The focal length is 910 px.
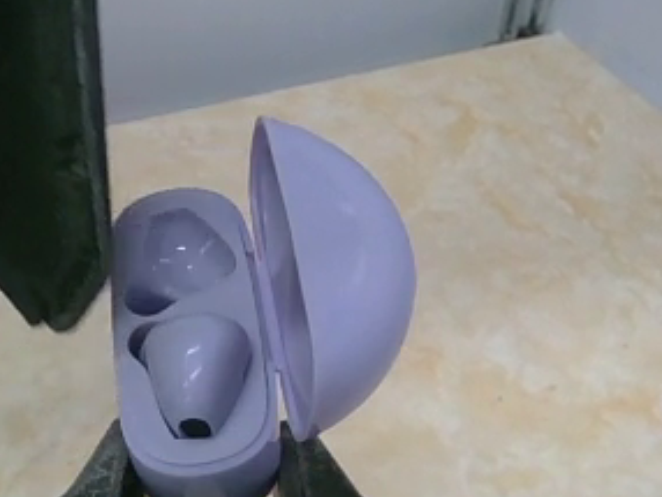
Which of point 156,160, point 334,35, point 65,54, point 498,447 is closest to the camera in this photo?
point 65,54

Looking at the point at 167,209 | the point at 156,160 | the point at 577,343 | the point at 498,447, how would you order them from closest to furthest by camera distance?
1. the point at 167,209
2. the point at 498,447
3. the point at 577,343
4. the point at 156,160

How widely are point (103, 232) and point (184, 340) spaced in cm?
1.7

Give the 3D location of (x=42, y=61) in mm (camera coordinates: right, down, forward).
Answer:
(-35, -23, 109)

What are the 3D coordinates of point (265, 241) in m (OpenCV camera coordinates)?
(-0.009, -0.001, 0.124)

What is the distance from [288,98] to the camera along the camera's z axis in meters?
0.72

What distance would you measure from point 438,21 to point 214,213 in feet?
2.49

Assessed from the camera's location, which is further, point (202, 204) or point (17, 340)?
point (17, 340)

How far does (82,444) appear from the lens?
46.3cm

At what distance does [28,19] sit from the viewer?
109 mm

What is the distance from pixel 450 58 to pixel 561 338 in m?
0.32

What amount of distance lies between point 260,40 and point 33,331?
0.36 m

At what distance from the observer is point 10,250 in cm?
11.3

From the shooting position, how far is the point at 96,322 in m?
0.53

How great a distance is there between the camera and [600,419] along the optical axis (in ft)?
1.65

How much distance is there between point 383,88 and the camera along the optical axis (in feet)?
2.44

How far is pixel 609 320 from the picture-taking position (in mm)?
563

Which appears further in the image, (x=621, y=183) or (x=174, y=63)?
(x=174, y=63)

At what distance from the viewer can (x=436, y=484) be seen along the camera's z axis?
46.3 cm

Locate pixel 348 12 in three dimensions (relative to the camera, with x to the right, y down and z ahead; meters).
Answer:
(0.013, -0.203, 0.804)

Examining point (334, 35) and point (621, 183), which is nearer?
point (621, 183)

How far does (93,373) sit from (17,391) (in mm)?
43

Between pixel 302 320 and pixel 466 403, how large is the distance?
0.41m
